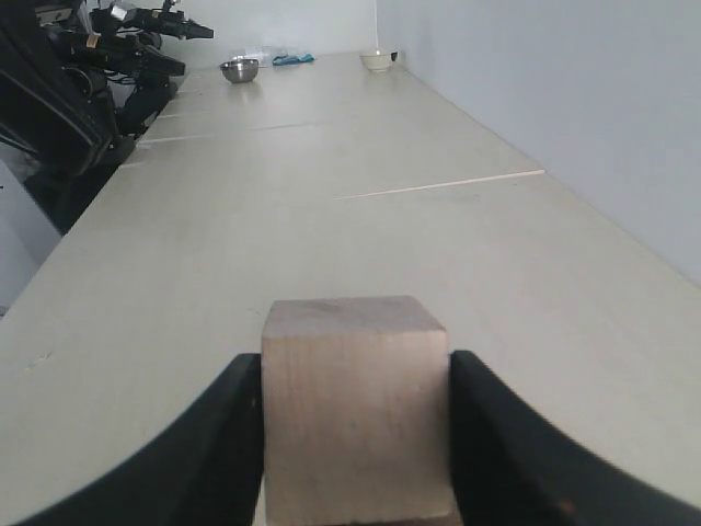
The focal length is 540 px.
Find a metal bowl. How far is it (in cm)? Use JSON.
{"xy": [240, 71], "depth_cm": 166.6}
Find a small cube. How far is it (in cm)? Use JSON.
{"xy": [356, 408], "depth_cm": 10.4}
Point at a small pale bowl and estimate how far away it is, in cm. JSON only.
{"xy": [378, 60], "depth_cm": 159.9}
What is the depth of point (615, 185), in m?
0.63
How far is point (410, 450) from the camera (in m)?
0.10
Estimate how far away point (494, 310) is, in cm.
51.4
